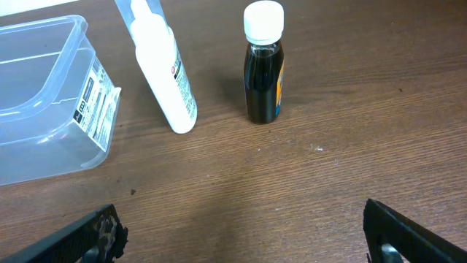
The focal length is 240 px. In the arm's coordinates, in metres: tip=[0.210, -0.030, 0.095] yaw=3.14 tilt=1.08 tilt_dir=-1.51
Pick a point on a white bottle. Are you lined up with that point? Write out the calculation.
White bottle: pixel (157, 55)
Going straight down, the gripper lands at: (246, 260)
Gap right in the picture ≈ -0.060 m
Gap up in the picture ≈ 0.127 m
Picture right, in the arm's axes = (cos(yaw), sin(yaw)) = (cos(3.14), sin(3.14)) = (-1.000, 0.002)
Picture up, in the arm's axes = (-sin(yaw), cos(yaw)) = (-0.002, -1.000)
Move = gap right · picture right + gap up · picture up = -0.060 · (-1.000, 0.002) + 0.127 · (-0.002, -1.000) = (0.060, -0.127) m
Target = tip + move = (0.210, -0.030) + (0.060, -0.127) = (0.270, -0.157) m
Length of the move = √(0.060² + (-0.127)²) = 0.140 m
Lined up (within 0.02 m)? 0.140 ≥ 0.02, so no
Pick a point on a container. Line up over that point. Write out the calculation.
Container: pixel (60, 95)
Going straight down, the gripper lands at: (246, 260)
Gap right in the picture ≈ -0.147 m
Gap up in the picture ≈ 0.110 m
Picture right, in the arm's axes = (cos(yaw), sin(yaw)) = (cos(3.14), sin(3.14)) = (-1.000, 0.002)
Picture up, in the arm's axes = (-sin(yaw), cos(yaw)) = (-0.002, -1.000)
Move = gap right · picture right + gap up · picture up = -0.147 · (-1.000, 0.002) + 0.110 · (-0.002, -1.000) = (0.147, -0.110) m
Target = tip + move = (0.210, -0.030) + (0.147, -0.110) = (0.357, -0.140) m
Length of the move = √(0.147² + (-0.110)²) = 0.184 m
Already lined up (within 0.02 m)? 0.184 ≥ 0.02, so no
